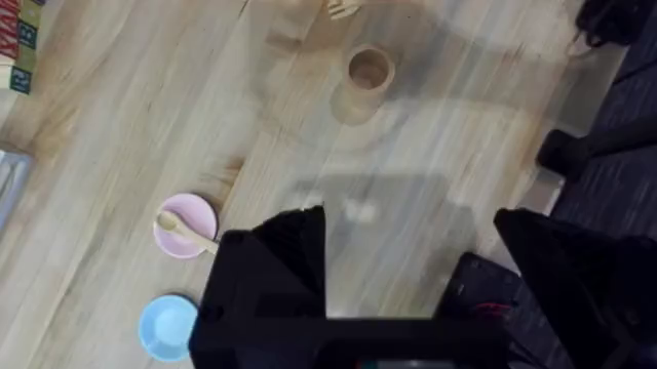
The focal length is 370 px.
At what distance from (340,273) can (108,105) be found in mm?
370

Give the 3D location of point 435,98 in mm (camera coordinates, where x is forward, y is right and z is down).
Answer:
(457, 135, -109)

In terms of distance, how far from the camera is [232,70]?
1.564 ft

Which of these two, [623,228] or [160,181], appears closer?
[160,181]

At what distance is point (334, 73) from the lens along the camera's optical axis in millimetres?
467

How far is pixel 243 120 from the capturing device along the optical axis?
1.549 feet

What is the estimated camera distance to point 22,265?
1.586ft

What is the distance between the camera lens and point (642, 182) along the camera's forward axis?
115.5 cm

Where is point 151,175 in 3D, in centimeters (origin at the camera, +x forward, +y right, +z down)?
(47.8, -22.2, -1.6)

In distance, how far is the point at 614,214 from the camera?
45.51 inches

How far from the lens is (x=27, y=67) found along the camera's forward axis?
48.7 cm

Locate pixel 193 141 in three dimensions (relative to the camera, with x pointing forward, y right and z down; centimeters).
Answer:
(47.6, -16.8, -5.9)

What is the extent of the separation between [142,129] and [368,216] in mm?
310

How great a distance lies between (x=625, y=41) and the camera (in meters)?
0.432

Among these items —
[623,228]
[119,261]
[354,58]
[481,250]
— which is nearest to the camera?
[354,58]

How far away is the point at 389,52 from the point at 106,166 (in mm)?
389

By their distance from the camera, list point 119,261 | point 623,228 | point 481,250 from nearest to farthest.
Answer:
1. point 481,250
2. point 119,261
3. point 623,228

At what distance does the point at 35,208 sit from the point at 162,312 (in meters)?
0.219

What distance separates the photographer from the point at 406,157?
456 millimetres

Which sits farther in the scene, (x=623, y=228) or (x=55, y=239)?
(x=623, y=228)

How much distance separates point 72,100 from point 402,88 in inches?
16.91

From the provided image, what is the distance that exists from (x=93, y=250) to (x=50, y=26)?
0.306 metres

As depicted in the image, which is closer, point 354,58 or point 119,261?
point 354,58
